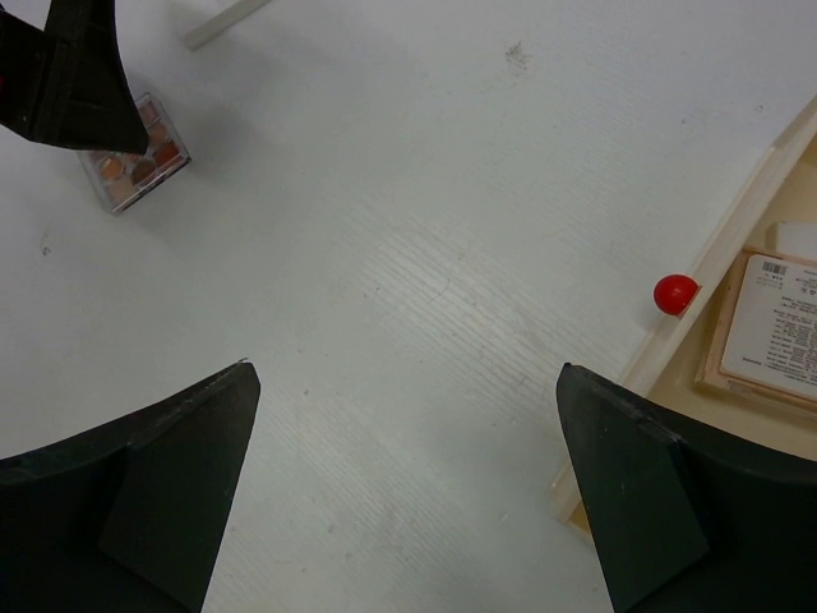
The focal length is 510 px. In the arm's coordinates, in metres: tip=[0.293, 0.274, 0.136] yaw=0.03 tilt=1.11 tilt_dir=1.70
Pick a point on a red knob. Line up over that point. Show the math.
Red knob: at (673, 293)
Where the gripper would land: (457, 399)
Gap right in the picture ~ 0.103 m
Gap up in the picture ~ 0.043 m
Picture right, in the arm's axes = (cos(yaw), sin(yaw)) = (cos(0.03), sin(0.03)) = (1.000, 0.030)
Picture up, in the arm's axes = (-sin(yaw), cos(yaw)) = (-0.030, 1.000)
Move = gap right * picture right + gap up * picture up = 0.103 * (1.000, 0.030) + 0.043 * (-0.030, 1.000) = (0.102, 0.046) m
Target = tip + move = (0.293, 0.274) + (0.102, 0.046) = (0.395, 0.320) m
Distance to move = sqrt(0.102**2 + 0.046**2) = 0.112 m
Lined up before moving (within 0.02 m)? 0.112 >= 0.02, so no
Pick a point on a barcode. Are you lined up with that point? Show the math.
Barcode: at (770, 267)
Where the gripper would land: (457, 399)
Gap right in the picture ~ 0.148 m
Gap up in the picture ~ 0.055 m
Picture right, in the arm's axes = (cos(yaw), sin(yaw)) = (cos(0.03), sin(0.03)) = (1.000, 0.030)
Picture up, in the arm's axes = (-sin(yaw), cos(yaw)) = (-0.030, 1.000)
Move = gap right * picture right + gap up * picture up = 0.148 * (1.000, 0.030) + 0.055 * (-0.030, 1.000) = (0.146, 0.059) m
Target = tip + move = (0.293, 0.274) + (0.146, 0.059) = (0.439, 0.333) m
Distance to move = sqrt(0.146**2 + 0.059**2) = 0.157 m
Lined up (within 0.02 m)? 0.157 >= 0.02, so no
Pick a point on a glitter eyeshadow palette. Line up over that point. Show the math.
Glitter eyeshadow palette: at (123, 178)
Where the gripper would land: (457, 399)
Gap right in the picture ~ -0.236 m
Gap up in the picture ~ 0.159 m
Picture right, in the arm's axes = (cos(yaw), sin(yaw)) = (cos(0.03), sin(0.03)) = (1.000, 0.030)
Picture up, in the arm's axes = (-sin(yaw), cos(yaw)) = (-0.030, 1.000)
Move = gap right * picture right + gap up * picture up = -0.236 * (1.000, 0.030) + 0.159 * (-0.030, 1.000) = (-0.241, 0.152) m
Target = tip + move = (0.293, 0.274) + (-0.241, 0.152) = (0.052, 0.426) m
Distance to move = sqrt((-0.241)**2 + 0.152**2) = 0.285 m
Lined up before moving (within 0.02 m)? 0.285 >= 0.02, so no
